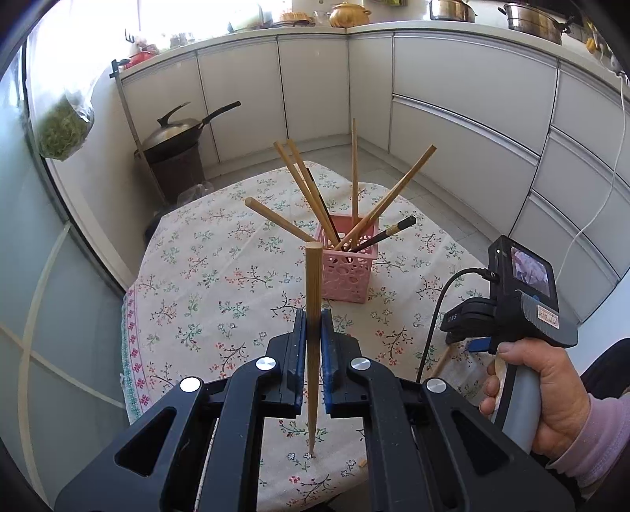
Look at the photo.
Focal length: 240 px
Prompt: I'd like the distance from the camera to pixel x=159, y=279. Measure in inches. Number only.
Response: 15

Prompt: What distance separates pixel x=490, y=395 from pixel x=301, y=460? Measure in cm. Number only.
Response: 20

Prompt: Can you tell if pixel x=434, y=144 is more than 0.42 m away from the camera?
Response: Yes.

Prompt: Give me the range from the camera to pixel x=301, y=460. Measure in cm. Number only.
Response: 20

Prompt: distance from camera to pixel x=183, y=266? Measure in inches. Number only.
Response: 16

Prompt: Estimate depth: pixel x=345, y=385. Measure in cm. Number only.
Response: 7

